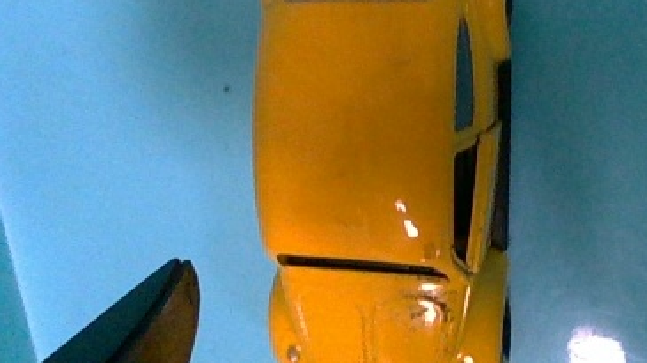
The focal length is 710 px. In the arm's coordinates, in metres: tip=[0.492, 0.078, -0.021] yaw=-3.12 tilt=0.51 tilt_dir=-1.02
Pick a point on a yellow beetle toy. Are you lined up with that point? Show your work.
Yellow beetle toy: pixel (380, 133)
Spot straight below the gripper: (490, 235)
Error right in the picture ≈ -0.017 m
Error up in the picture ≈ 0.017 m
Picture right, in the arm's axes = (cos(yaw), sin(yaw)) = (cos(-3.12), sin(-3.12)) = (-1.000, -0.022)
Picture up, in the arm's axes = (-sin(yaw), cos(yaw)) = (0.022, -1.000)
Move = error right × picture right + error up × picture up = -0.017 × (-1.000, -0.022) + 0.017 × (0.022, -1.000) = (0.017, -0.017) m
Target = tip + move = (0.492, 0.078) + (0.017, -0.017) = (0.509, 0.061) m
Distance to move = √(0.017² + (-0.017)²) = 0.024 m
Lined up (within 0.02 m)? 0.024 ≥ 0.02, so no
